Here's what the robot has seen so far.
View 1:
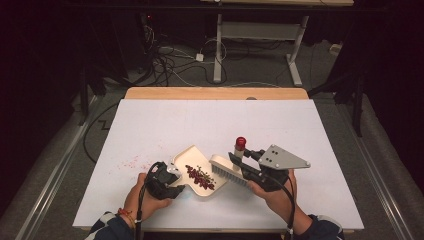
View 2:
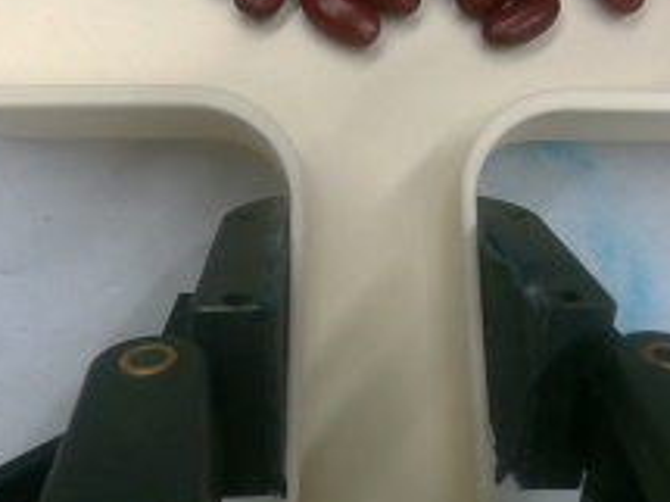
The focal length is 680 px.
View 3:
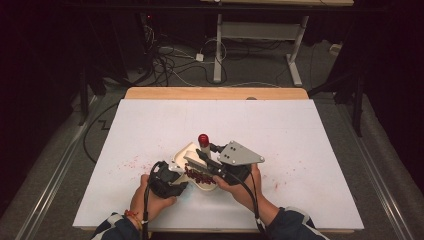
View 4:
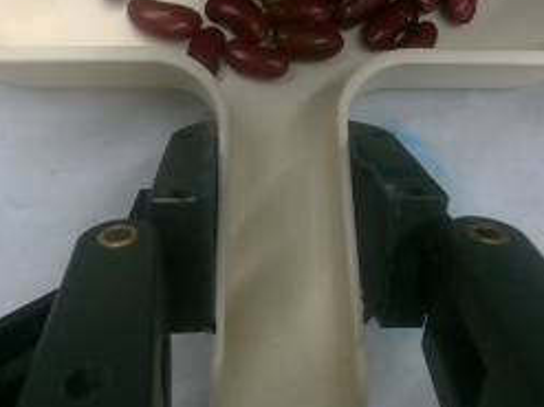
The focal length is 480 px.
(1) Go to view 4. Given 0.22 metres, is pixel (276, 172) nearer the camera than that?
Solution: Yes.
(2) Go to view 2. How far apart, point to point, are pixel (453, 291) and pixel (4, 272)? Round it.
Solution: 0.07 metres.
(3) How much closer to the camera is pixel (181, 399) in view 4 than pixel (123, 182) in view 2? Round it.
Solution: 0.02 metres.
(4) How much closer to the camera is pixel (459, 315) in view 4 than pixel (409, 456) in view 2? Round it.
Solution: 0.03 metres.
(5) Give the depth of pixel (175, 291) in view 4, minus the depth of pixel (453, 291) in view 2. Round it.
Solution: -0.03 metres.
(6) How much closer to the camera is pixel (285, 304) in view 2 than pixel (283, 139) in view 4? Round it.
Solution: 0.02 metres.
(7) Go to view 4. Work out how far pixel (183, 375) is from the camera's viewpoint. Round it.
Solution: 0.10 metres.
